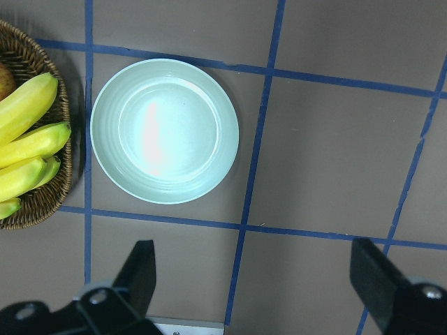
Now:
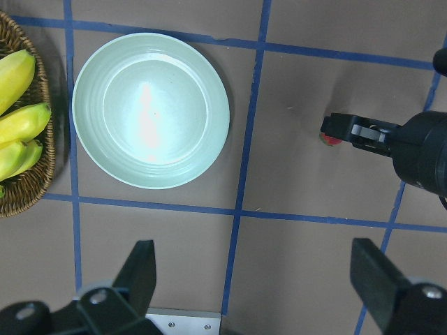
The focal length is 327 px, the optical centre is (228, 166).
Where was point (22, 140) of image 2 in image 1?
[43, 157]
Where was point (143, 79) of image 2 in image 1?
[158, 100]
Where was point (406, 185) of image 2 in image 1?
[404, 203]
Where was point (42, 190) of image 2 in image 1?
[58, 203]
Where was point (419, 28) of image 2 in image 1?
[417, 58]
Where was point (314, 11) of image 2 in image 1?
[320, 41]
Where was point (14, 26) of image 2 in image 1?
[39, 50]
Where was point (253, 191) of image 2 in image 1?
[259, 207]
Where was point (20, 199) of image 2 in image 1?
[36, 211]
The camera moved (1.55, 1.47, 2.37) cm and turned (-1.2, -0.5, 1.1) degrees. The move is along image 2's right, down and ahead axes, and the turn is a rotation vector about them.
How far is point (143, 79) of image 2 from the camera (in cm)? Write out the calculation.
In image 1: (158, 100)
Lens distortion: small
Corrected for the turn = (158, 100) rotated by (1.2, 0.5, -1.1) degrees = (159, 94)
Disparity in x = 159 - 143 = 16 px
Pixels from centre = 159 - 228 = -69 px
Depth = (focal length * move right - pixels from centre * move ahead) / disparity = (327 * 1.55 - (-69) * 2.37) / 16 = (506.85 - (-163.53)) / 16 = 670.38 / 16 = 41.9 cm
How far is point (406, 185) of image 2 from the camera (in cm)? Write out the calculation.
In image 1: (404, 203)
Lens distortion: small
Corrected for the turn = (404, 203) rotated by (1.2, 0.5, -1.1) degrees = (408, 193)
Disparity in y = 193 - 185 = 8 px, too small to triangulate
Estimated depth ≈ 48.2 cm
